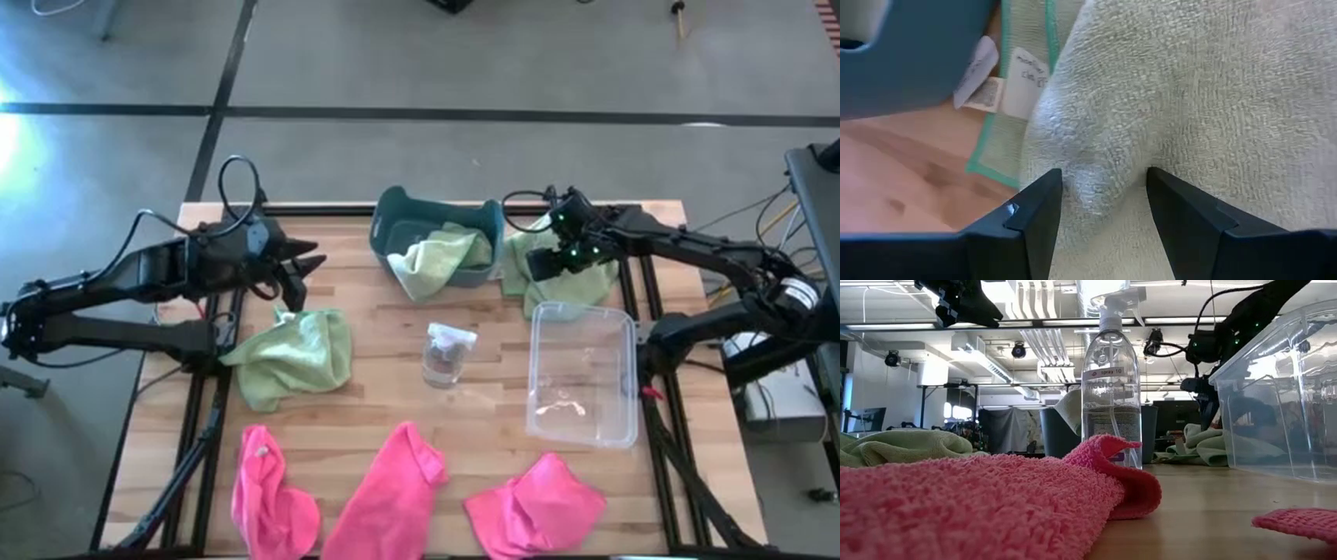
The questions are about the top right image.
EE-frame vertical error the green towel at (x=1205, y=92): Up 38 mm
sideways alignment to the green towel at (x=1205, y=92): Right 36 mm
